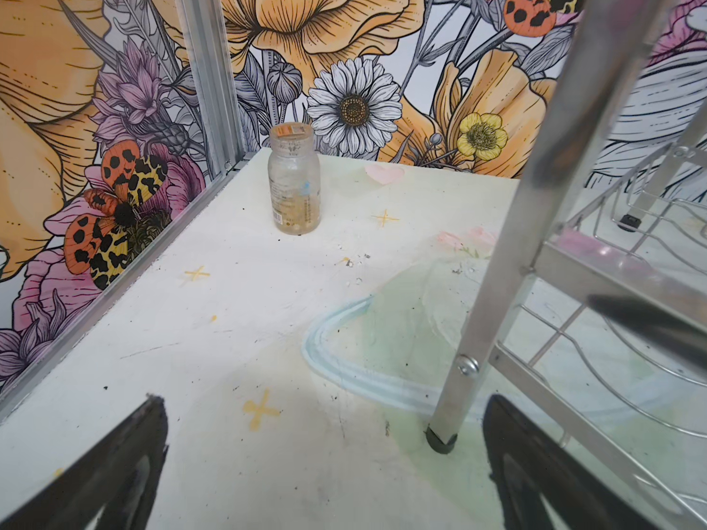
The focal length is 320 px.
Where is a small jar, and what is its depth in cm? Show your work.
Position in the image: (292, 161)
Endpoints: (269, 178), (320, 178)
Size in pixels = 320 - 269 = 51 px
True size ~ 4.4 cm
Distance from the camera = focal length * true size / size in pixels = 320 * 4.4 / 51 = 27.6 cm
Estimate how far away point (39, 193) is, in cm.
23.6
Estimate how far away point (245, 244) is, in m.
0.317
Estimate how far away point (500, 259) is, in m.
0.101
